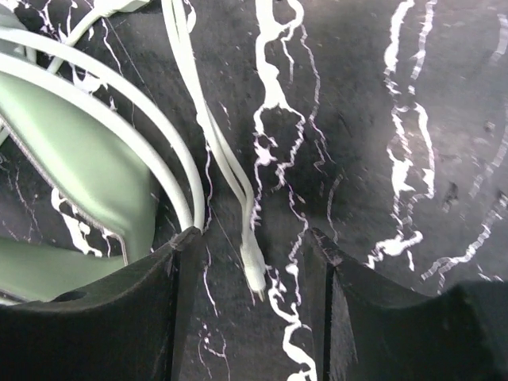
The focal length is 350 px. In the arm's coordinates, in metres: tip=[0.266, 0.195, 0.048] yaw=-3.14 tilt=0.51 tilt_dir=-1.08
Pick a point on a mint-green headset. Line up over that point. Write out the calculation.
Mint-green headset: pixel (7, 271)
Going straight down, the gripper lands at: (270, 199)
Error right in the image: about -0.141 m
Error up in the image: about -0.041 m
Image right, in the arm's axes = (cos(yaw), sin(yaw)) = (cos(-3.14), sin(-3.14)) = (-1.000, -0.002)
Image up, in the arm's axes = (-sin(yaw), cos(yaw)) = (0.002, -1.000)
Move = error right * image right + error up * image up = -0.141 * (-1.000, -0.002) + (-0.041) * (0.002, -1.000) = (0.141, 0.041) m
Target = tip + move = (0.266, 0.195) + (0.141, 0.041) = (0.407, 0.236) m
Distance to move = sqrt(0.141^2 + 0.041^2) = 0.147 m
Already lined up (within 0.02 m)? 0.147 >= 0.02, so no
